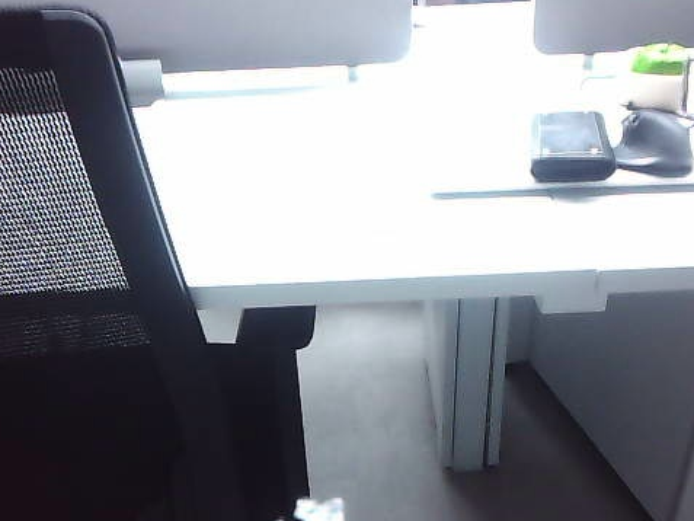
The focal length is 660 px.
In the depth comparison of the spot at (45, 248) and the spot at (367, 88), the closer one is the spot at (45, 248).
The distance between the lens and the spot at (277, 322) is 640 millimetres.
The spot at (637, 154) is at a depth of 690 millimetres.
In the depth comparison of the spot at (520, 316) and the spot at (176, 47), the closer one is the spot at (176, 47).
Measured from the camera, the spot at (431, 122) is 925 millimetres away.
